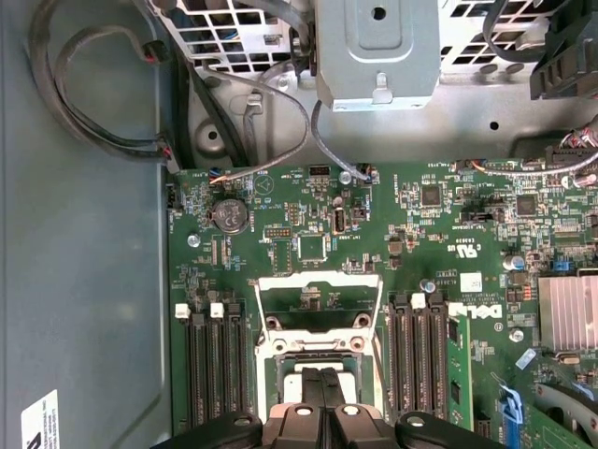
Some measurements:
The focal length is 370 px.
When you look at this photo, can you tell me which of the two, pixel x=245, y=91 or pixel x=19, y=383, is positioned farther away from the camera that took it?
pixel x=245, y=91
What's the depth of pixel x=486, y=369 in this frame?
22 cm
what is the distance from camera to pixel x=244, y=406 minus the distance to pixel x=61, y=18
9 cm
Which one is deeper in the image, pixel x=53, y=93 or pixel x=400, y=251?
pixel x=400, y=251
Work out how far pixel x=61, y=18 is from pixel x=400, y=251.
19 cm
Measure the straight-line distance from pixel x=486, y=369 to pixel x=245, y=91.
24 cm
